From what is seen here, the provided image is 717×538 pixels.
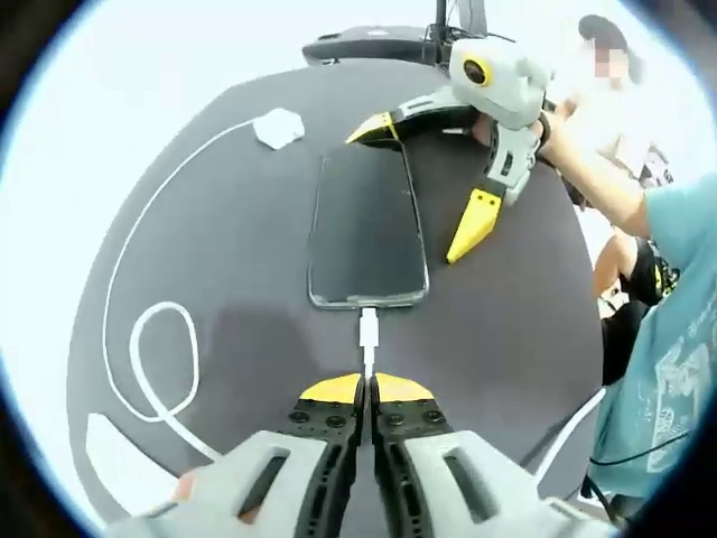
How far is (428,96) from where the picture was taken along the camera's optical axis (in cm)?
18.5

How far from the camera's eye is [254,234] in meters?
0.181

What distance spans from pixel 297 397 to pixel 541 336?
166mm

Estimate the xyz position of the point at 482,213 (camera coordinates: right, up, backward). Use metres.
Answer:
(0.080, 0.037, -0.141)

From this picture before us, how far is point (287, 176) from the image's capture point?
0.210 m

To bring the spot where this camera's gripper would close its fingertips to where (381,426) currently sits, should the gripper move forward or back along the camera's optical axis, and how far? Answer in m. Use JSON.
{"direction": "back", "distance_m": 0.062}

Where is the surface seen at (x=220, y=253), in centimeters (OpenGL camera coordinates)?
(-12.1, 1.3, -17.5)

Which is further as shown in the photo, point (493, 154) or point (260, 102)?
point (260, 102)

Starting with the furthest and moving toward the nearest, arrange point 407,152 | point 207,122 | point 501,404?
1. point 207,122
2. point 407,152
3. point 501,404

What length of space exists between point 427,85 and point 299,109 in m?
0.221

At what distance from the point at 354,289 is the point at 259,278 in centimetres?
7.2

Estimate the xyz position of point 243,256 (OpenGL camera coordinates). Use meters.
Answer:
(-0.095, 0.011, -0.172)

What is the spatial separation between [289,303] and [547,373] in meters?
0.185

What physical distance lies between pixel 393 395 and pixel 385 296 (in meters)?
0.069

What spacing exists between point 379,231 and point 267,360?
0.117 m

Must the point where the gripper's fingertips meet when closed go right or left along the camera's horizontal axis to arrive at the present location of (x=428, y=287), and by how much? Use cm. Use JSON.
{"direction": "right", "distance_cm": 4.5}

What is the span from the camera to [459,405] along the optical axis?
0.376 feet

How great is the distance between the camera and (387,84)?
31.1 centimetres

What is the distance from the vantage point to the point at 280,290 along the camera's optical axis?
0.513 ft

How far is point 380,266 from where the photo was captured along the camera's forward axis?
0.514ft

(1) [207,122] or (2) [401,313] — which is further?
(1) [207,122]

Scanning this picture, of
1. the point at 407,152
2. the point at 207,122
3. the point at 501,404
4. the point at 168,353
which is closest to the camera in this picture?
the point at 501,404

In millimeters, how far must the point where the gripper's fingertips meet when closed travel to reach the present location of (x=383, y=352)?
18

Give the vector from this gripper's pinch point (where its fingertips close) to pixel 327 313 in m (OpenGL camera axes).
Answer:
(-0.019, 0.023, -0.023)

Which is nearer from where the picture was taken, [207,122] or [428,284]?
[428,284]

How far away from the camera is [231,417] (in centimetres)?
11.7

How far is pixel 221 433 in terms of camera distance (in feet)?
0.363
